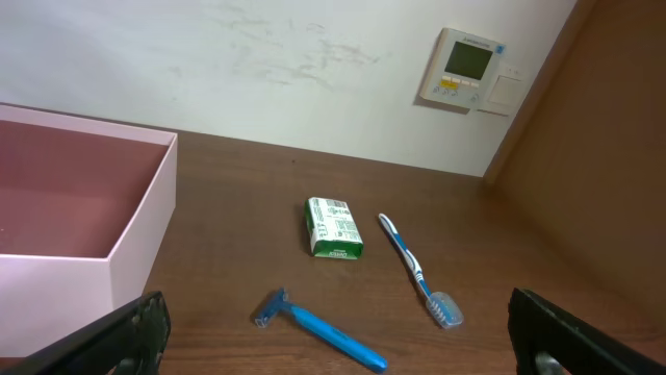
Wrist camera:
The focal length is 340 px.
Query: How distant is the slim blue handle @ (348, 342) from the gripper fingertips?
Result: 21.0 cm
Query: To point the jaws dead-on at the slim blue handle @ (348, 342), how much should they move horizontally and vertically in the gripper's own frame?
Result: 1.4 cm to the right, 16.4 cm down
